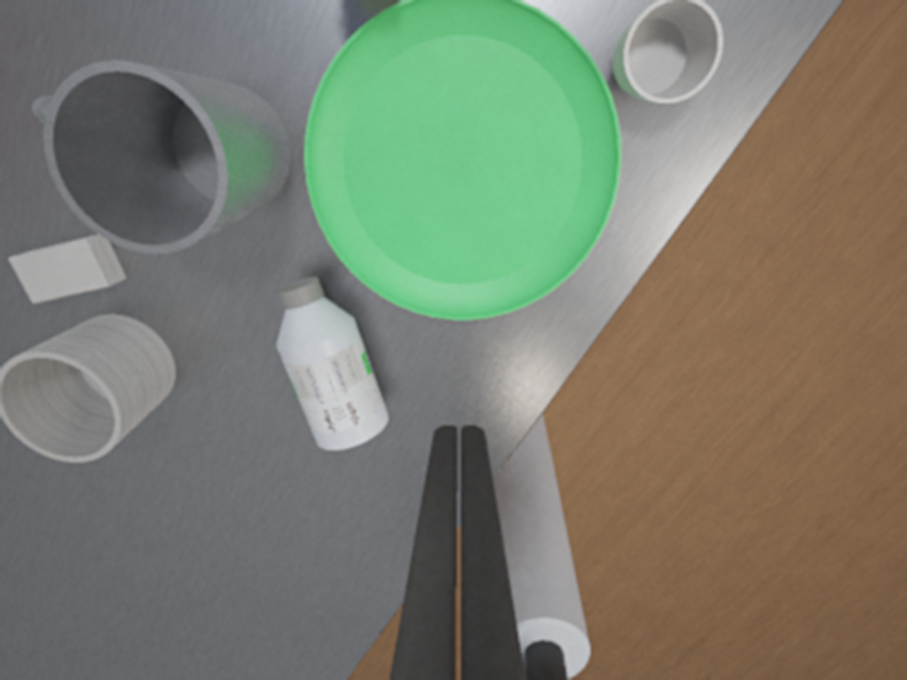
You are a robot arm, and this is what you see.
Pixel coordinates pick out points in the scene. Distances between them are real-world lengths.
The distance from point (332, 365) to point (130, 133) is 19.1 cm.
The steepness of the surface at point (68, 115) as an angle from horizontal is 88 deg.
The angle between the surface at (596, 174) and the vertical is 65 deg.
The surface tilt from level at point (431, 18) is 26 deg.
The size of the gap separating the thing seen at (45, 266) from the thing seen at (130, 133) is 7.7 cm.
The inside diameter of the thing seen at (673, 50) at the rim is 5.0 cm.
